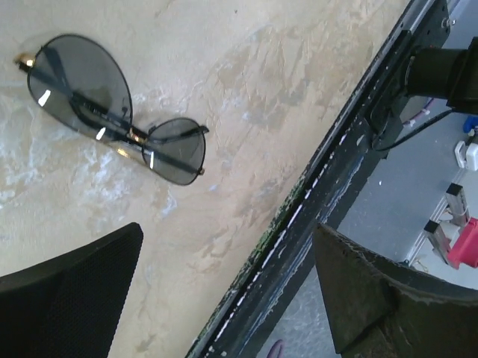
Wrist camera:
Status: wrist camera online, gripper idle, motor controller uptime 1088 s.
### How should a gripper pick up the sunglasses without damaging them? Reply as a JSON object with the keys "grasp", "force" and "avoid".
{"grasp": "frame or folded temples", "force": "gentle", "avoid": "pressing or scratching the lenses"}

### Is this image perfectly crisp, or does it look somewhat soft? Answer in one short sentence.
The image looks somewhat soft, with little fine detail.

### Is the sunglasses at pixel 112,112 beyond where the jaws end up after a 220 millimeters advance along their pointing direction? Answer yes or no.
no

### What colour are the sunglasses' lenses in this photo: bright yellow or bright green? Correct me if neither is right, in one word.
Grey

### Align with the sunglasses at pixel 112,112: left or right?
left

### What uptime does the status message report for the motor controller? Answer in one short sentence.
The motor controller's uptime is 1088 s.

